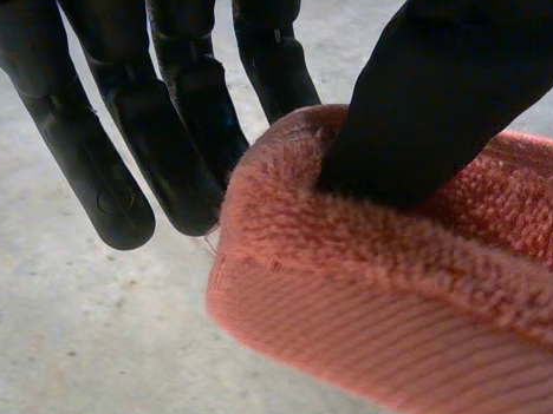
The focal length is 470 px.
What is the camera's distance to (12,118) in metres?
0.946

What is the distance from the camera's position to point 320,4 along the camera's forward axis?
1.223 metres

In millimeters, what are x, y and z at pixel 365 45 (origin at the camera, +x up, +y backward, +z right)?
(379, -1133, 208)

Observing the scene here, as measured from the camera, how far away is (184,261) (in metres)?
0.782

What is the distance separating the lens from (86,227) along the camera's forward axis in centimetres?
81.1

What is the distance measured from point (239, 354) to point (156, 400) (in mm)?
139

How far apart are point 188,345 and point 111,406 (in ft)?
0.462

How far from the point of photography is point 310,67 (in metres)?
1.082

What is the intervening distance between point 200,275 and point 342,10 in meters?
0.805

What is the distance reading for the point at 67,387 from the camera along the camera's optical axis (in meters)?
0.651

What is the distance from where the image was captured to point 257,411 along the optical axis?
649mm

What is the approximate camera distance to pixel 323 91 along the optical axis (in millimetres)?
1039

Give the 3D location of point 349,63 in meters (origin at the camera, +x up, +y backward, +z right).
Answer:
(0.328, -1.095, 0.164)

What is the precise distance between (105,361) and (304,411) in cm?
30.7

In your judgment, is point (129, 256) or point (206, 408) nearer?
point (206, 408)

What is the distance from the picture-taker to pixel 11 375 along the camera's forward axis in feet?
2.148

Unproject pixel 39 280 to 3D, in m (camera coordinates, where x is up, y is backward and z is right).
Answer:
(-0.123, -0.746, -0.398)

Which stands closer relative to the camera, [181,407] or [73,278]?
[181,407]

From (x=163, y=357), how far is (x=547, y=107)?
0.931 m

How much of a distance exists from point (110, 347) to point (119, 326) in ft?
0.119

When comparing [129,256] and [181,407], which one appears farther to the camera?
[129,256]
